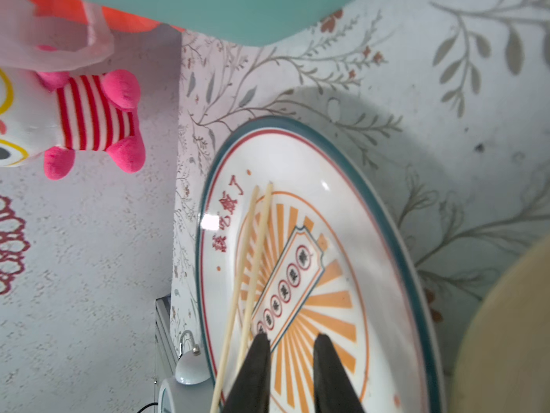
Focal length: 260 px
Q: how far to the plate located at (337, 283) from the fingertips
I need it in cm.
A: 3.8 centimetres.
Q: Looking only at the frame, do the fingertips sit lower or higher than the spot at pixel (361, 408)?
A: Higher.
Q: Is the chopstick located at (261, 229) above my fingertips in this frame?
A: Yes.
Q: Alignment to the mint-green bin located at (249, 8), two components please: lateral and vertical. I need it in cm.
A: Left by 2.1 centimetres, then up by 10.8 centimetres.
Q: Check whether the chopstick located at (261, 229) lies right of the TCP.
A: No.
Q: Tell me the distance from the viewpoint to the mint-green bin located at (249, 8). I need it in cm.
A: 11.9 centimetres.
